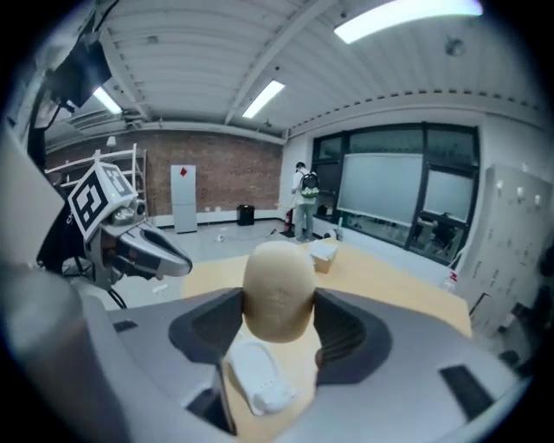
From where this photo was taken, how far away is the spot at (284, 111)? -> 2.36 m.
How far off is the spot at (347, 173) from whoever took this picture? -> 2.57 m.
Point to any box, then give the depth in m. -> (324, 251), 0.58 m
